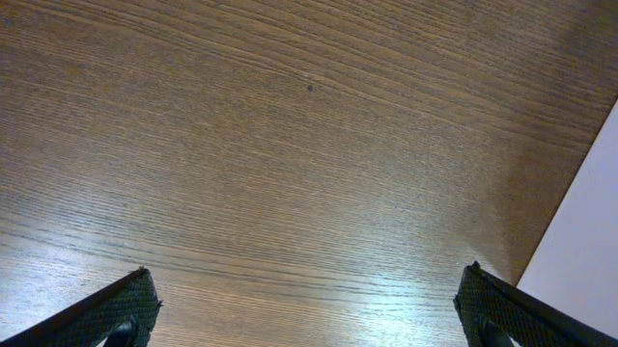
further back: the spot at pixel (x=547, y=333) or the spot at pixel (x=499, y=131): The spot at pixel (x=499, y=131)
the spot at pixel (x=115, y=97) depth (from camera): 20 cm
depth at the spot at pixel (x=478, y=192): 24 cm
camera range to the spot at pixel (x=339, y=40): 20 cm
the spot at pixel (x=127, y=36) depth value: 19 cm
depth reading for the spot at pixel (x=199, y=117): 21 cm
